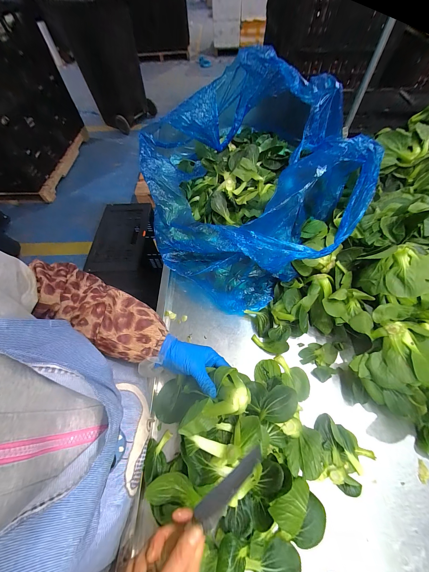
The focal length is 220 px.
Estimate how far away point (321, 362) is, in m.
0.427
